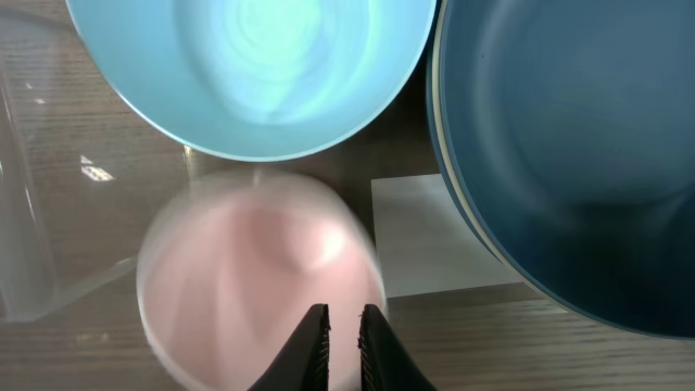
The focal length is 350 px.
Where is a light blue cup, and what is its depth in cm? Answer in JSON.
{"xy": [258, 77], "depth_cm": 16.5}
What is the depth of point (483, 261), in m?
0.212
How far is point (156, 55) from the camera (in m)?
0.146
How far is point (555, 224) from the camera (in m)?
0.173
